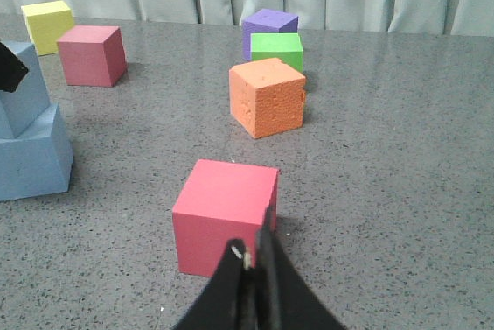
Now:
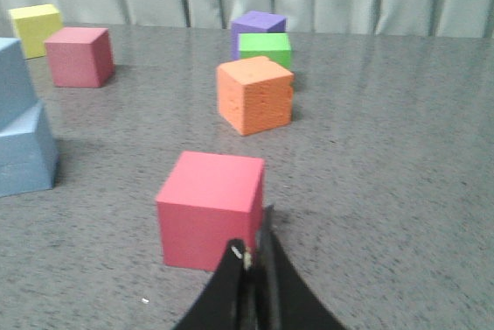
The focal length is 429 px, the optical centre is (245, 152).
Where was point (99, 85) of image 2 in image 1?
[111, 84]
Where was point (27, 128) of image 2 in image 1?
[44, 132]
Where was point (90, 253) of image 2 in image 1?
[107, 259]
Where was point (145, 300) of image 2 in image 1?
[161, 308]
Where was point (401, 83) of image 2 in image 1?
[415, 85]
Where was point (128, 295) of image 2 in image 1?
[145, 302]
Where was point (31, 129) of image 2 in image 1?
[48, 134]
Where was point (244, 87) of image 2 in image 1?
[256, 90]
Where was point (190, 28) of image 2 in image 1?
[201, 25]
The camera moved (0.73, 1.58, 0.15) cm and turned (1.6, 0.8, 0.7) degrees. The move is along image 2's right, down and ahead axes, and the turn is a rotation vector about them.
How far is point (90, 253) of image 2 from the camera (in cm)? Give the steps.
Same point in image 1: (107, 259)
Lens distortion: small
Corrected for the turn = (107, 259) rotated by (-1.6, -0.8, -0.7) degrees = (101, 274)
Parallax in y = 274 - 253 = 21 px
Pixels from centre = 274 - 152 = 122 px
Depth = (focal length · move down - pixels from centre · move ahead) / parallax = (429 · 1.58 - 122 · 0.15) / 21 = (677.82 - 18.3) / 21 = 659.52 / 21 = 31.4 cm
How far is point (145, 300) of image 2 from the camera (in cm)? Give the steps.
Same point in image 1: (161, 308)
Lens distortion: small
Corrected for the turn = (161, 308) rotated by (-1.6, -0.8, -0.7) degrees = (156, 323)
Parallax in y = 323 - 300 = 23 px
Pixels from centre = 323 - 152 = 171 px
Depth = (focal length · move down - pixels from centre · move ahead) / parallax = (429 · 1.58 - 171 · 0.15) / 23 = (677.82 - 25.65) / 23 = 652.17 / 23 = 28.4 cm
